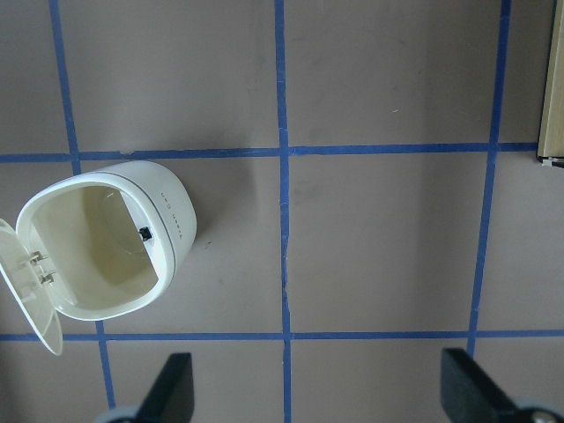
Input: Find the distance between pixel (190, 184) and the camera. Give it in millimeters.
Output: around 472 mm
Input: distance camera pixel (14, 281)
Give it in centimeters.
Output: around 31.5 cm
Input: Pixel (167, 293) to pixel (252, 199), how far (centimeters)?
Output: around 16.4 cm
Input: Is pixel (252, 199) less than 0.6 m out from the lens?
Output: yes
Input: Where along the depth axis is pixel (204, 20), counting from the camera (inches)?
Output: around 16.8 in
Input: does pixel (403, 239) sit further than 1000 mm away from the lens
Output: no
